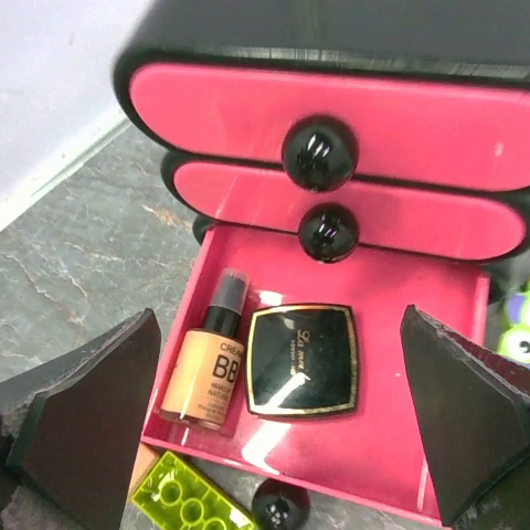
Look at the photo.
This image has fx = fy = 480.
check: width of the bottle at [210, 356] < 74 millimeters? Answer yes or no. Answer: yes
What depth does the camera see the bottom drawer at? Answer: The depth is 267 millimeters.
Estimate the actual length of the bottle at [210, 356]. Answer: Around 94 millimeters long.
